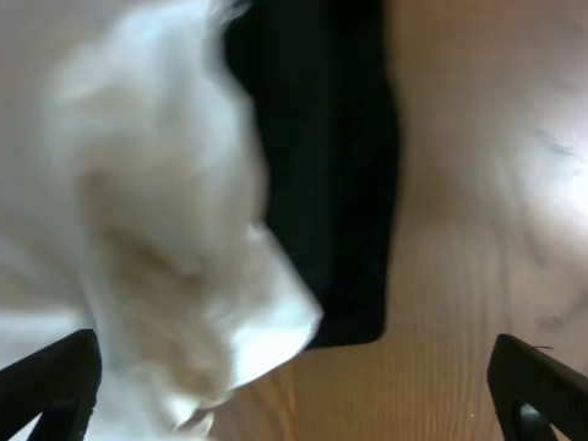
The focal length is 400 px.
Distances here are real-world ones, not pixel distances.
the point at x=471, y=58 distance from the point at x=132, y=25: 19.9cm
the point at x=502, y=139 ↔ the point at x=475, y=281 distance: 9.8cm
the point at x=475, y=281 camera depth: 27.2cm
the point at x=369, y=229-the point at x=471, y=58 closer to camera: the point at x=471, y=58
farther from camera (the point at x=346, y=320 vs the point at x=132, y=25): the point at x=346, y=320
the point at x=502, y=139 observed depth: 23.3cm
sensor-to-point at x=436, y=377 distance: 31.1cm
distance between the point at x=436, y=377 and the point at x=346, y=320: 9.1cm
